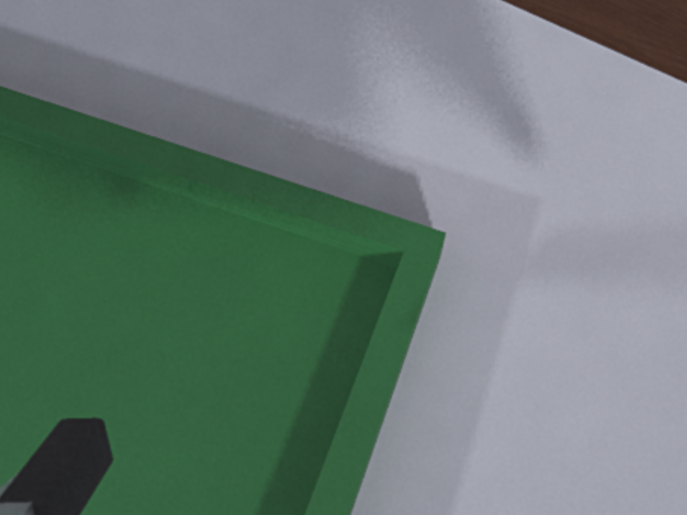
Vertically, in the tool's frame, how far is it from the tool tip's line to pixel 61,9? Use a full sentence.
Measured in the wrist cam image, pixel 61,9's vertical distance from the end effector's aim line is 5.5 centimeters up.
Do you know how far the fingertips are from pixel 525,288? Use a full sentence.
The gap between the jaw tips and pixel 525,288 is about 7.0 centimeters.
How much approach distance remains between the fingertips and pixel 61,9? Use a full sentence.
The forward distance from the fingertips along the tool axis to pixel 61,9 is 12.0 centimeters.
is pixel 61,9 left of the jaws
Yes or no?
Yes.
